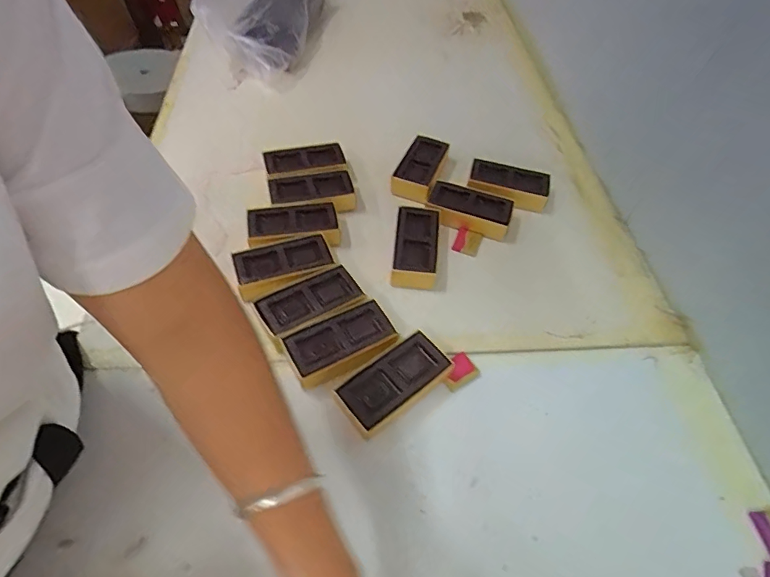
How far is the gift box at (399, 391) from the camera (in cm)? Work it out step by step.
Opposite edges: (348, 417), (436, 346)
True span ≈ 11.7 cm
Span in the image = √((436 − 348)² + (417 − 346)²) = 113 px
Focal length ≈ 460 px
Depth = focal length × true span ÷ span in the image = 460 × 11.7 ÷ 113 = 47.6 cm
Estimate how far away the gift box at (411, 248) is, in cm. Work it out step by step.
Opposite edges: (421, 207), (412, 288)
True span ≈ 10.4 cm
Span in the image = √((421 − 412)² + (288 − 207)²) = 81 px
Depth = focal length × true span ÷ span in the image = 460 × 10.4 ÷ 81 = 59.1 cm
